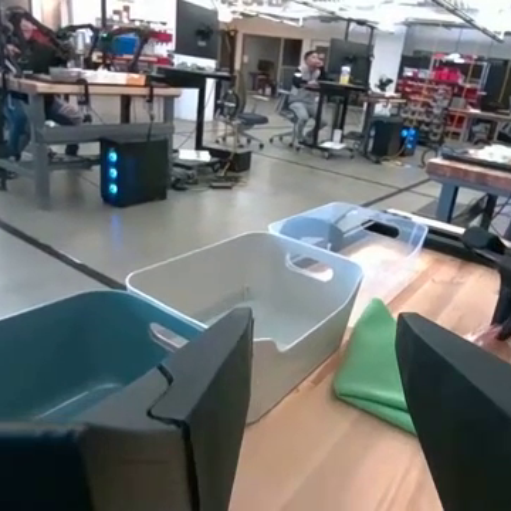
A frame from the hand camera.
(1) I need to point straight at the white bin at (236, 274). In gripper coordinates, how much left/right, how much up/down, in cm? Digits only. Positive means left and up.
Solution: +6.4, -12.9
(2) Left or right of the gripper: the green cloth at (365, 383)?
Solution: right
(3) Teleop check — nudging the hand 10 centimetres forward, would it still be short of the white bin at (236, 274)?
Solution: yes
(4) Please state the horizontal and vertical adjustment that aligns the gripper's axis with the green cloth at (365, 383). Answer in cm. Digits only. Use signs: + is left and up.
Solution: -5.6, -17.5
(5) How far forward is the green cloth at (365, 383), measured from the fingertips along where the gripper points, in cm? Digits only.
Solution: 23.1
